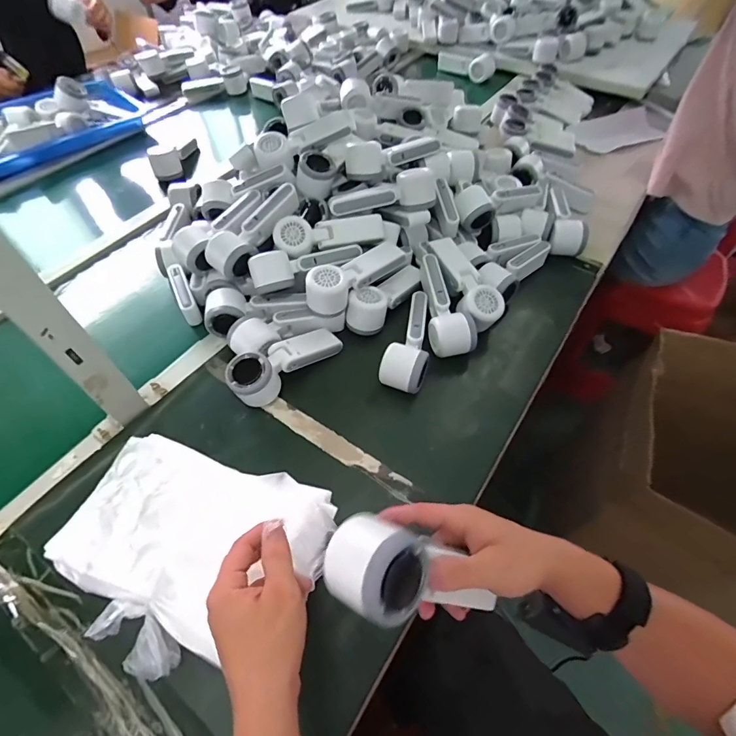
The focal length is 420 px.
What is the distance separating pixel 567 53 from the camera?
3.572 ft

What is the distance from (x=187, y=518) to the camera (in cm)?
42.2

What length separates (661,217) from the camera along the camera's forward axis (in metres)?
0.880

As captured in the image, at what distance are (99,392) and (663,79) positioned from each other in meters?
1.482

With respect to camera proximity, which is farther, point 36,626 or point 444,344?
point 444,344

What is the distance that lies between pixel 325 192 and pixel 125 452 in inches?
19.33

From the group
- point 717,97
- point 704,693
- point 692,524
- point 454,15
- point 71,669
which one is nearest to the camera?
point 704,693

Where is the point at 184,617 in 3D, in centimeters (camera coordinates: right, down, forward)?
(-16.5, 22.5, 38.0)

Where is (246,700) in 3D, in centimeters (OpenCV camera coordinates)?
(-7.9, 21.8, 27.6)

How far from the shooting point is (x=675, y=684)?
33.9cm

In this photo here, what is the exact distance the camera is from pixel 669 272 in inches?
38.23

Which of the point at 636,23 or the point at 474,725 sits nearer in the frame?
the point at 474,725

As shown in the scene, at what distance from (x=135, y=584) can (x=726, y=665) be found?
49.5 centimetres

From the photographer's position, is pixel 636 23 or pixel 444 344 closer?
pixel 444 344

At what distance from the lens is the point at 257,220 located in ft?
2.048

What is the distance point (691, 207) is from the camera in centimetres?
85.0

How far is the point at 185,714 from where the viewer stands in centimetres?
37.6

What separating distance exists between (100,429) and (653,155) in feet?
3.599

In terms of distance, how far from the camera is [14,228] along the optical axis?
3.221 ft

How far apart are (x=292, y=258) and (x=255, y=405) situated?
22.4 centimetres

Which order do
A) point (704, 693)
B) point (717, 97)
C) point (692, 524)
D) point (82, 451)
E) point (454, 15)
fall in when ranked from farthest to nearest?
1. point (454, 15)
2. point (717, 97)
3. point (692, 524)
4. point (82, 451)
5. point (704, 693)

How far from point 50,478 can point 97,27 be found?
1.344 m

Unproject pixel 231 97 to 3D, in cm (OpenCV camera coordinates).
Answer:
(-36.9, -73.2, 114.2)
